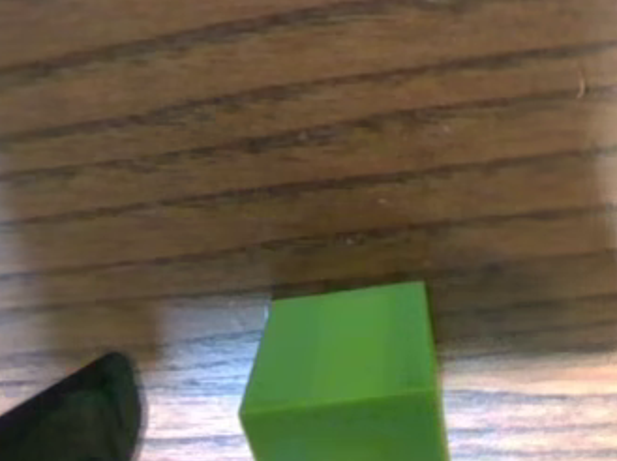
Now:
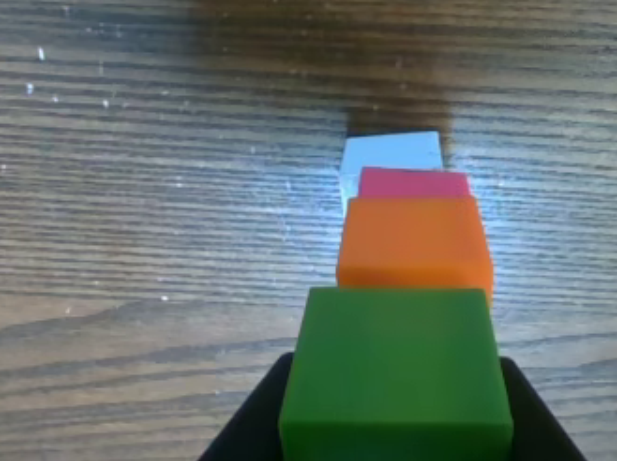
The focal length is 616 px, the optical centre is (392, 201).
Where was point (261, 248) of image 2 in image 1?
out of view
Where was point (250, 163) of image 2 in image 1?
out of view
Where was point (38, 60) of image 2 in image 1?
out of view
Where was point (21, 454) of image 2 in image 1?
out of view
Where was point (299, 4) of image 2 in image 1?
out of view
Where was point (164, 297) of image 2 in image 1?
out of view
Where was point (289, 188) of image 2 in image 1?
out of view
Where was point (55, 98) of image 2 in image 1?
out of view
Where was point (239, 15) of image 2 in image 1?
out of view
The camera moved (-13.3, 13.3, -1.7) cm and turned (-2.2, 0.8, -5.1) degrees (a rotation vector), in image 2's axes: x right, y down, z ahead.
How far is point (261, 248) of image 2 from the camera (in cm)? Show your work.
Match in image 1: out of view, so can't triangulate
Depth ~ 18.8 cm
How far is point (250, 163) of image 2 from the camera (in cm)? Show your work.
Match in image 1: out of view, so can't triangulate
Depth ~ 17.6 cm
